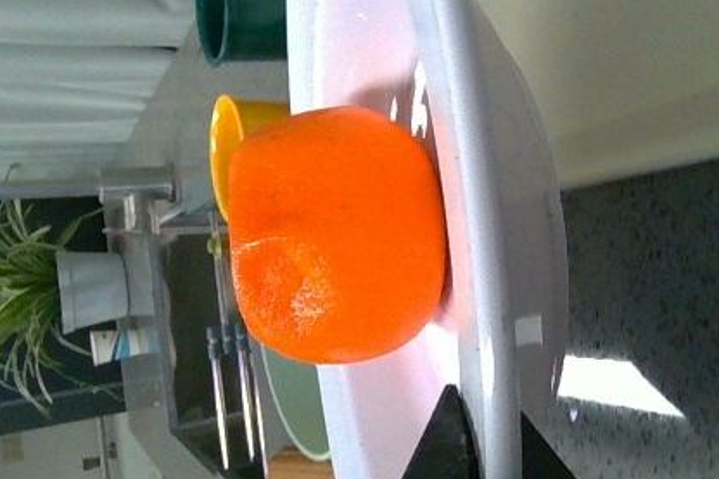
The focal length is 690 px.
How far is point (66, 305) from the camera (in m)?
1.417
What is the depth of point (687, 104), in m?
0.196
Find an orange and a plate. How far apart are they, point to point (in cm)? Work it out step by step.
Orange: at (337, 232), depth ≈ 13.5 cm
Plate: at (388, 35), depth ≈ 18.4 cm
Offset in the image plane ≈ 5.5 cm
Depth offset = 18.4 - 13.5 = 4.9 cm
Distance = sqrt(offset in the image plane^2 + depth offset^2) = sqrt(5.5^2 + 4.9^2) = 7.4 cm
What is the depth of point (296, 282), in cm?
13.7
